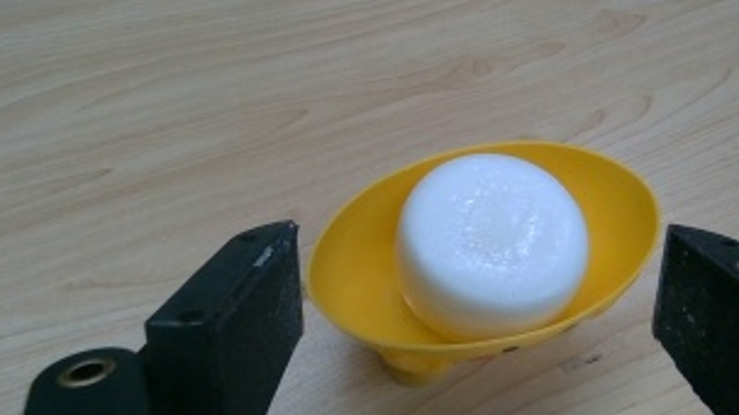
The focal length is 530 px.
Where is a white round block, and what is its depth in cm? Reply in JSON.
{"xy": [491, 242], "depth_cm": 16.9}
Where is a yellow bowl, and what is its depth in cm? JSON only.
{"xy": [610, 220], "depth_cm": 20.0}
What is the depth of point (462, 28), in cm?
33.0
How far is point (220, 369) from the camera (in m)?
0.067
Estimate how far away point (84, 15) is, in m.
0.314
